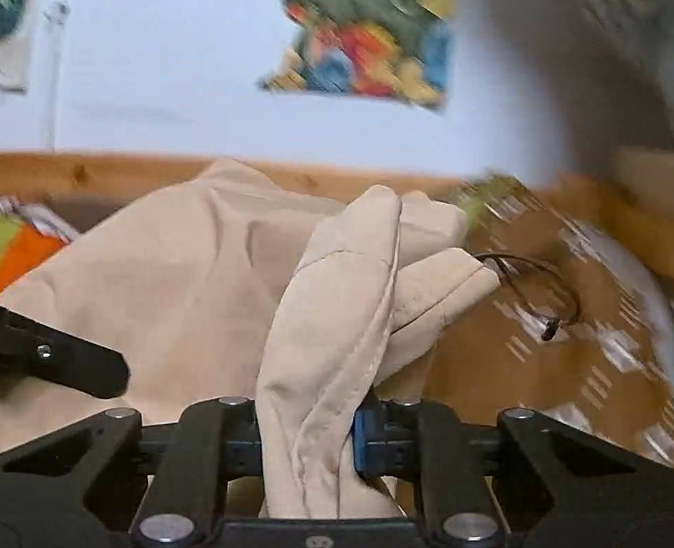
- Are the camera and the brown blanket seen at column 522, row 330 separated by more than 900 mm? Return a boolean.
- False
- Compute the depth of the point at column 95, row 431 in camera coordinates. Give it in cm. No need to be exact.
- About 8 cm.
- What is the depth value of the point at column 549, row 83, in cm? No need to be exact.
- About 62 cm.
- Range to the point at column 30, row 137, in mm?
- About 637 mm.
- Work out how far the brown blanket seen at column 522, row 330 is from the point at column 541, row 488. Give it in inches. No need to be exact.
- About 13 in.
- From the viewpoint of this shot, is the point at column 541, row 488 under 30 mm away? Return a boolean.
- False
